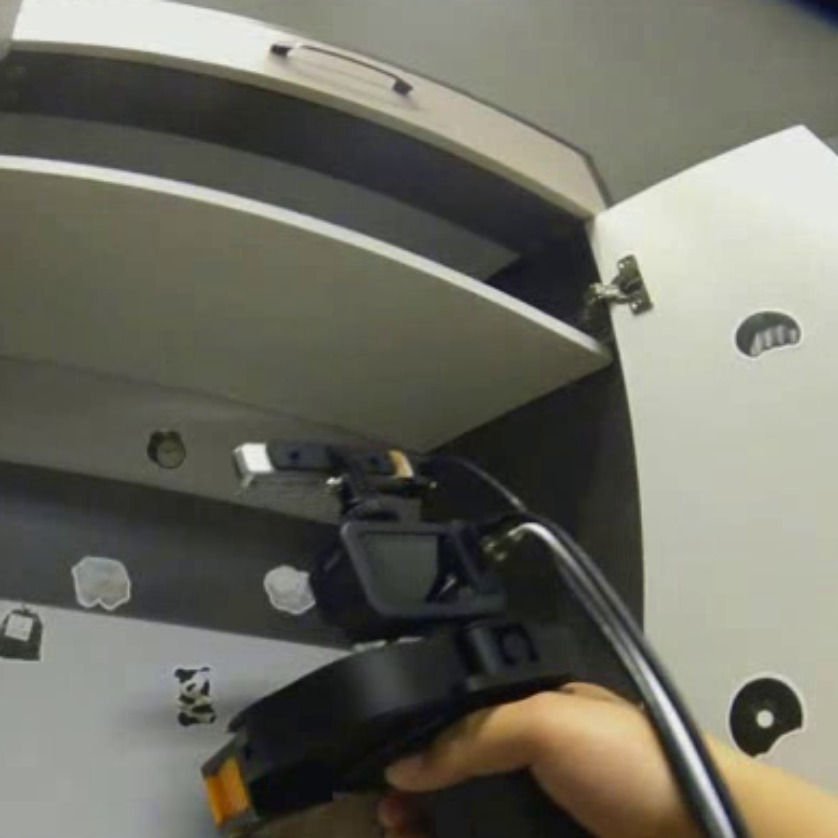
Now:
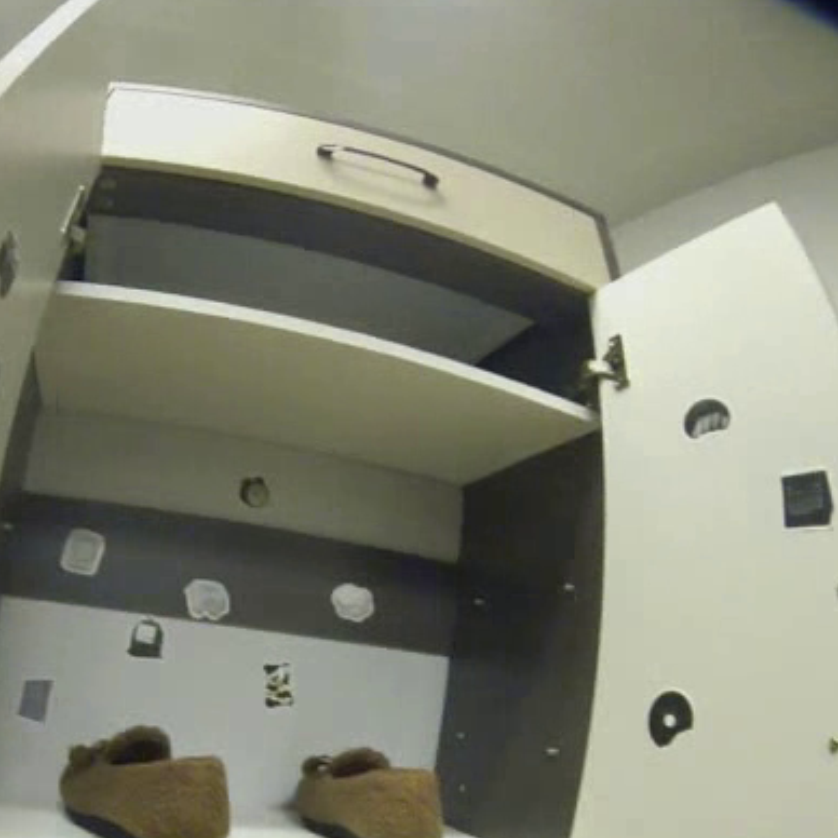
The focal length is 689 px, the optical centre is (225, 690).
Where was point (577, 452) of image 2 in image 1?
[584, 394]
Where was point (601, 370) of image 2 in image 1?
[611, 294]
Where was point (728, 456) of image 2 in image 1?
[804, 374]
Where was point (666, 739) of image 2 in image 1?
[762, 744]
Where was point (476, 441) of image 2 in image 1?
[451, 386]
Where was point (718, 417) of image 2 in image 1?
[781, 331]
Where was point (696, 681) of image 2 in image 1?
[799, 661]
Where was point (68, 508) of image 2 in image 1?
out of view
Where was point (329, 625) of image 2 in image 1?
[260, 619]
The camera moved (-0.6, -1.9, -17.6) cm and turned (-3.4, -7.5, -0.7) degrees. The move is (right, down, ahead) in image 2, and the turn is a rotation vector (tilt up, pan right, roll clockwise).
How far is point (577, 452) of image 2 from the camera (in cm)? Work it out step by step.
Same point in image 1: (584, 394)
Lens distortion: too large to triangulate
Estimated depth ~ 52.4 cm
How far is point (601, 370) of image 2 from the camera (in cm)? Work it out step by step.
Same point in image 1: (611, 294)
Lens distortion: too large to triangulate
Estimated depth ~ 46.6 cm
